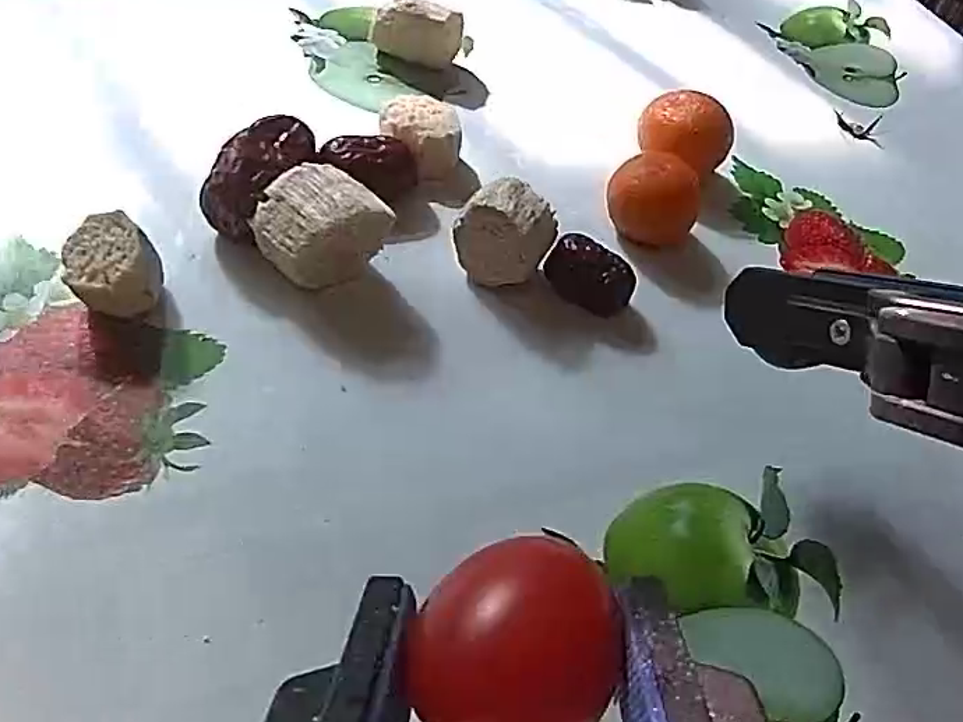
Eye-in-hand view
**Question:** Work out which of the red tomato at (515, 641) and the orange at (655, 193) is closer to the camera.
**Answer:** The red tomato, it seems.

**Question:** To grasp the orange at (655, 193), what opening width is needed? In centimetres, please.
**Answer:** About 3.1 centimetres.

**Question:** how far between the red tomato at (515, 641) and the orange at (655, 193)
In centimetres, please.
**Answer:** Roughly 19.4 centimetres in a straight line.

